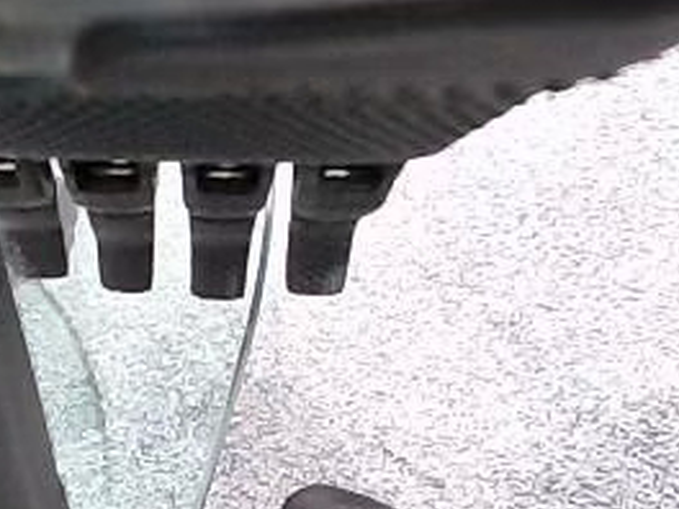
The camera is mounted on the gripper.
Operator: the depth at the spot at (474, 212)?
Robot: 0.661 m
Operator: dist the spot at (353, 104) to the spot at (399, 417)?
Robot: 0.550 m
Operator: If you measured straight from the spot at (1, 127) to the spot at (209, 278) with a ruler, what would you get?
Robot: 0.083 m
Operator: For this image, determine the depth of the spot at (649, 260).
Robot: 0.647 m
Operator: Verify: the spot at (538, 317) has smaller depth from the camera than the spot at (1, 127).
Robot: no
